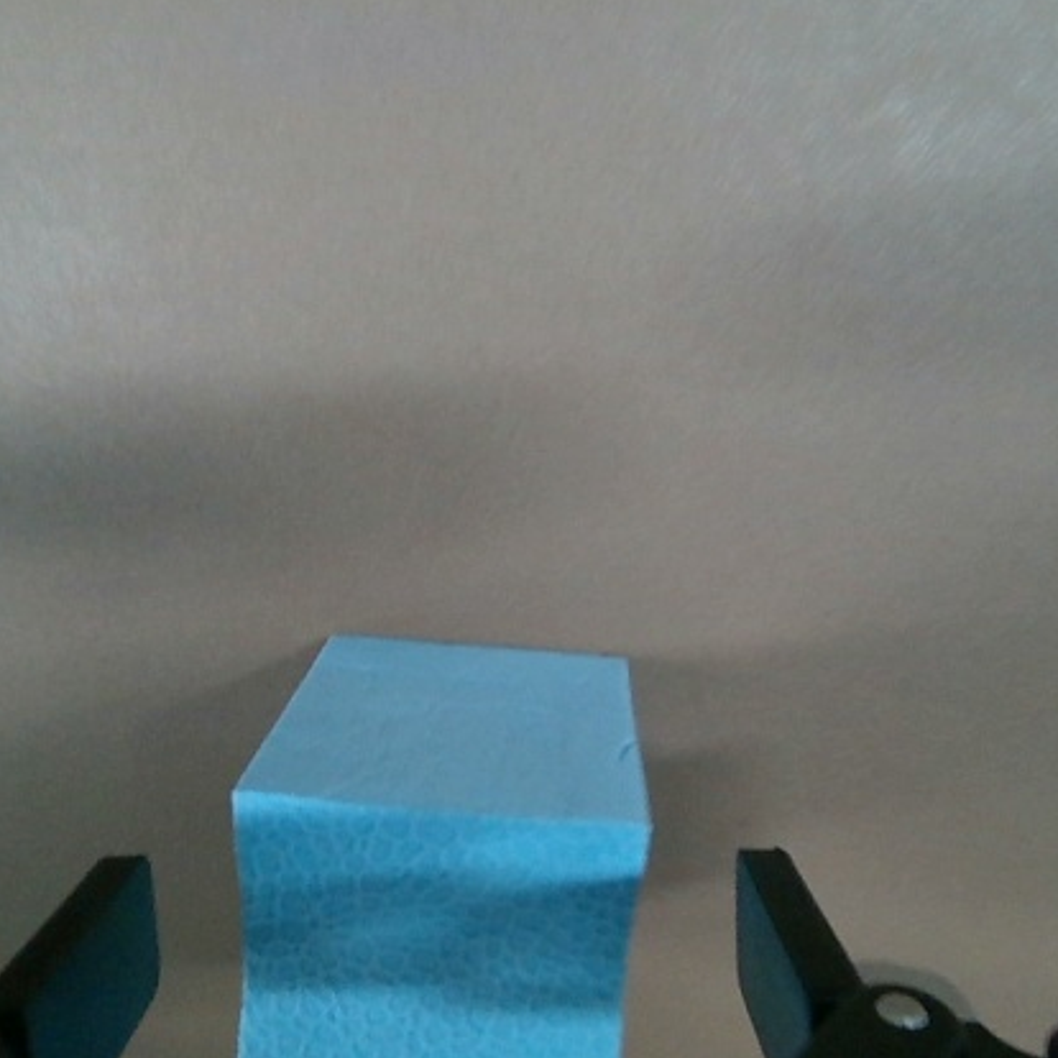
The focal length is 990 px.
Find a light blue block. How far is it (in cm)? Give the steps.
Location: (440, 806)
Edges: (241, 877), (640, 877)
Size in the image = 640 - 241 = 399 px
Physical size ≈ 5.7 cm
Distance from the camera = focal length × physical size / size in the image = 990 × 5.7 / 399 = 14.1 cm
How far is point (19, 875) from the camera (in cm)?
21.0
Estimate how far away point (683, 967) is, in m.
0.207
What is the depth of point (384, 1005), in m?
0.144
